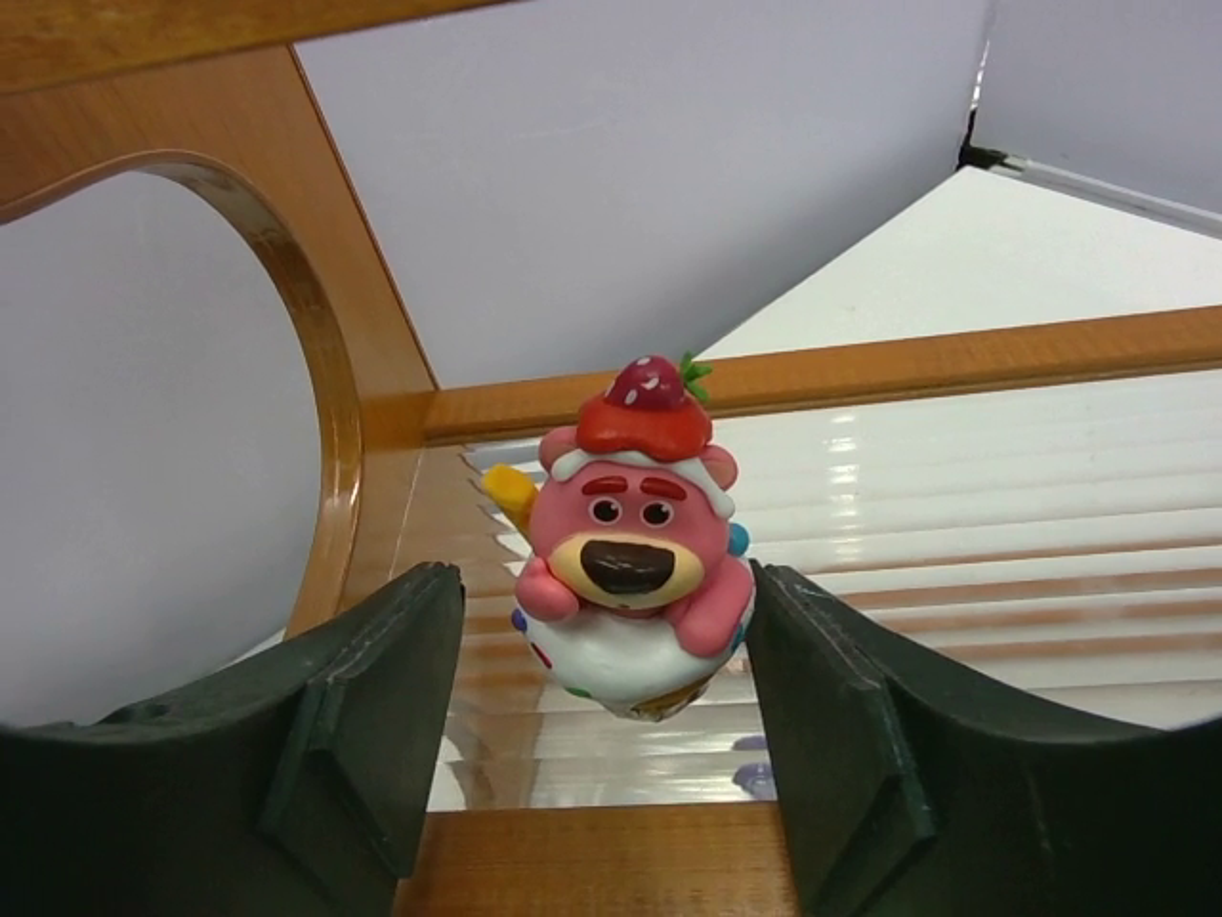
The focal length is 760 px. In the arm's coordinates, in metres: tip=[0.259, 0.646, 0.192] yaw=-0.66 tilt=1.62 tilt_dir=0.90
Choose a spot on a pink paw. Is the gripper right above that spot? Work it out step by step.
Pink paw: pixel (541, 593)
Where the gripper would land: (615, 626)
Offset right in the image: about -0.002 m
Offset up in the image: about -0.027 m, after correcting for the viewing angle (in raw pixels, the point is above the landing spot)
Image right, in the arm's axes = (cos(yaw), sin(yaw)) = (cos(-0.66), sin(-0.66)) = (0.790, -0.613)
Image up, in the arm's axes = (-sin(yaw), cos(yaw)) = (0.613, 0.790)
Move = offset right * image right + offset up * image up = -0.002 * (0.790, -0.613) + (-0.027) * (0.613, 0.790) = (-0.018, -0.020) m
New position = tip + move = (0.259, 0.646) + (-0.018, -0.020) = (0.241, 0.626) m
Length of the move = sqrt((-0.018)^2 + (-0.020)^2) = 0.027 m
Lined up (within 0.02 m)? 0.027 >= 0.02, so no
